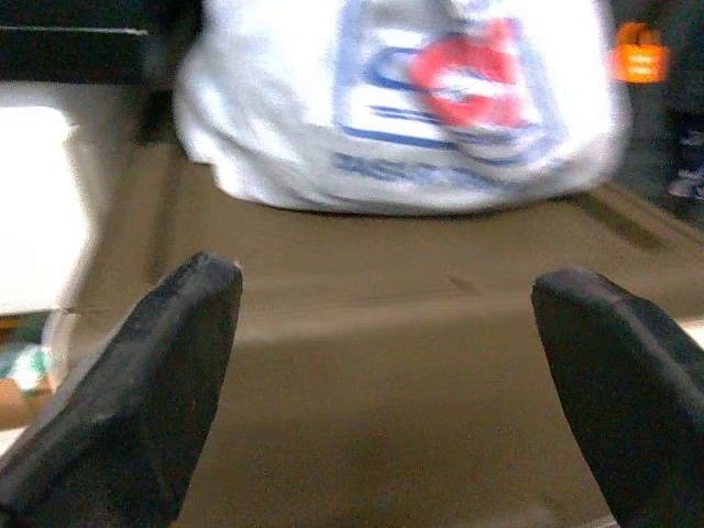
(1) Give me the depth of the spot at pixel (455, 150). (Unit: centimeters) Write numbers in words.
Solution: twenty-six centimetres
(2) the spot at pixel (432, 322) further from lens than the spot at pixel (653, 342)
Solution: yep
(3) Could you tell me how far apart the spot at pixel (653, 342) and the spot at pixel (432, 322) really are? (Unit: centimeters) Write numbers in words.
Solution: sixteen centimetres
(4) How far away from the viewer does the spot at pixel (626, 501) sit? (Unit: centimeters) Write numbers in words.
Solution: seven centimetres
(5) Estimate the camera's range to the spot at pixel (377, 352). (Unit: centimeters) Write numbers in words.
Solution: twenty centimetres
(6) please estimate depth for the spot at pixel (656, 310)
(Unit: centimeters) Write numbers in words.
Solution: seven centimetres
